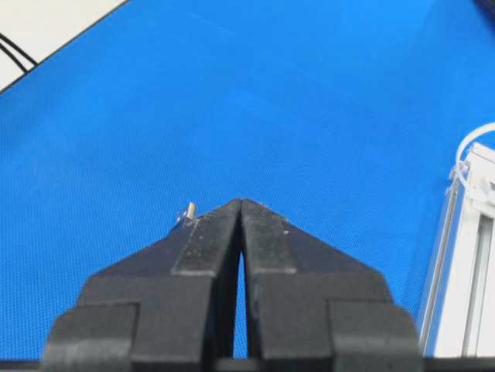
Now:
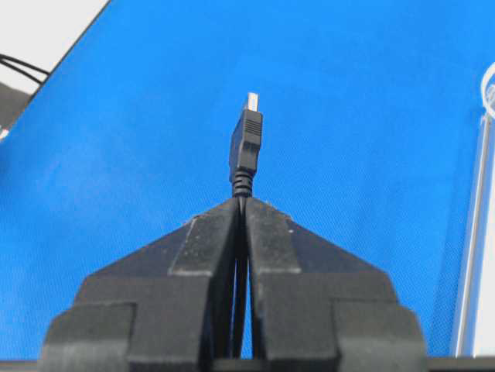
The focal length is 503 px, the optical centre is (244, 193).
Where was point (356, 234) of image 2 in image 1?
hidden
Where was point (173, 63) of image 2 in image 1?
[167, 80]
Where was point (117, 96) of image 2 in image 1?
[105, 97]
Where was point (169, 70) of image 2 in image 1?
[162, 85]
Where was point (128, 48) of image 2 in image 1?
[125, 55]
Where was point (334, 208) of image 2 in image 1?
hidden
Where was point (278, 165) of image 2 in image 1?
[253, 195]
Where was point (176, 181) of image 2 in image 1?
[149, 189]
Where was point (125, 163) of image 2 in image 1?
[100, 161]
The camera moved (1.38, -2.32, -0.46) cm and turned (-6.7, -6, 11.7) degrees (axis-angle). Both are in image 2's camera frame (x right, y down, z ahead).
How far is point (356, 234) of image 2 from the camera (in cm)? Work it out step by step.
In image 1: hidden, so can't triangulate
Depth ≈ 30.0 cm
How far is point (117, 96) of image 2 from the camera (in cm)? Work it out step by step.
In image 1: (105, 97)
Lens distortion: small
With the camera's turn undone = (105, 97) rotated by (6.7, 6, -11.7) degrees = (135, 63)
Parallax in y = 63 - 96 = -33 px
Pixels from centre = 63 - 193 = -130 px
Depth = (focal length * move down - pixels from centre * move ahead) / parallax = (503 * (-2.32) - (-130) * (-0.46)) / (-33) = (-1166.96 - 59.8) / (-33) = -1226.76 / (-33) = 37.2 cm
